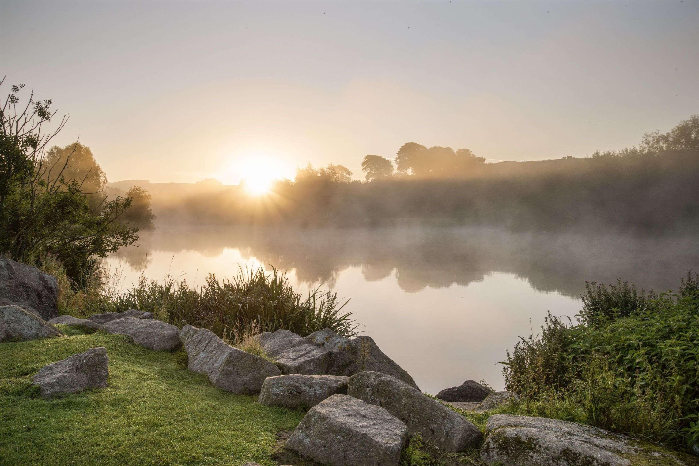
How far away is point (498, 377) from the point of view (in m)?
8.05

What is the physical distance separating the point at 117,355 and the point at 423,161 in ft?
204

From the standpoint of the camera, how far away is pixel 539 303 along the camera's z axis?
13.6 m

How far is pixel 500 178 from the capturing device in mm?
50575

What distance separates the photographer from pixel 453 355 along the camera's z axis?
8.98 m

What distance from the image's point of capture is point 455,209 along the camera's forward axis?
51390 millimetres

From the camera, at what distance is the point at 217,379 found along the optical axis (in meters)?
4.48

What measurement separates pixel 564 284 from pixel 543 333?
41.9ft

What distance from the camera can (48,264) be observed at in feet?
31.5

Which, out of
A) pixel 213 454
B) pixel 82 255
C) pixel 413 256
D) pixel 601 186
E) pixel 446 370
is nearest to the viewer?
pixel 213 454

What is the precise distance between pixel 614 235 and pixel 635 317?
3332cm

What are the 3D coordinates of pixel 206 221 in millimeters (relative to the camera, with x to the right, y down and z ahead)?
(-19555, -1551, 54814)

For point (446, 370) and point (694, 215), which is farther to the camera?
point (694, 215)

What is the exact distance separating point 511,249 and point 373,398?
3019cm

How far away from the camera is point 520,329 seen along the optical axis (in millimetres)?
10684

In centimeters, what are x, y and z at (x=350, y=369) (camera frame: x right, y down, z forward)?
(2, 196, 572)

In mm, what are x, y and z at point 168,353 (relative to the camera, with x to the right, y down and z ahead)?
(-2472, 1644, 5458)

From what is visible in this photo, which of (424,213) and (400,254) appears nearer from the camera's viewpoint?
(400,254)

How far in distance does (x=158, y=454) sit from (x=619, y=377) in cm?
430

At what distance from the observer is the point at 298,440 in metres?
3.23

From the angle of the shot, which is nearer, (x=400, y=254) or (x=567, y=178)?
(x=400, y=254)

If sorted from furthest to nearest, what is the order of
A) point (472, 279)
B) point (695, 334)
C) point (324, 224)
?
point (324, 224) → point (472, 279) → point (695, 334)

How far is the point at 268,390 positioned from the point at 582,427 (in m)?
2.98
